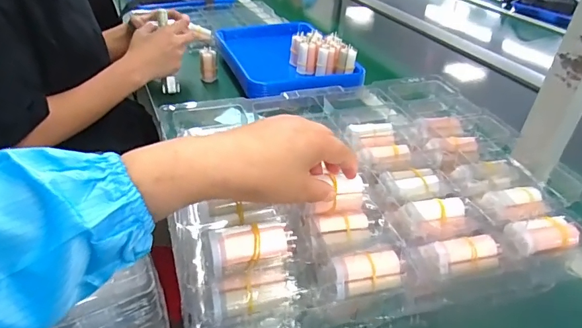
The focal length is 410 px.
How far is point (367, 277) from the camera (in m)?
0.34
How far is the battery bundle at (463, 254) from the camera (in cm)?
37.8
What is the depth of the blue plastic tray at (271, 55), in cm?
92.7
